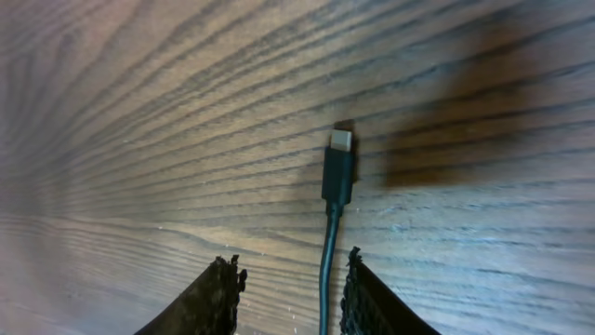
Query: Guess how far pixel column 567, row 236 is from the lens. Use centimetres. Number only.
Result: 9.4
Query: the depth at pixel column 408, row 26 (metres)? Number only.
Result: 0.093
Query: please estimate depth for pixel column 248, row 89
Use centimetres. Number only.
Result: 12.7
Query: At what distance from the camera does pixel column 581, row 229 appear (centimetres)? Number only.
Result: 9.2
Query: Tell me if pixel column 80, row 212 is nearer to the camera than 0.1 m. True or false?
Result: false
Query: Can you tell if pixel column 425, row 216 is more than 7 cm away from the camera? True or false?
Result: true
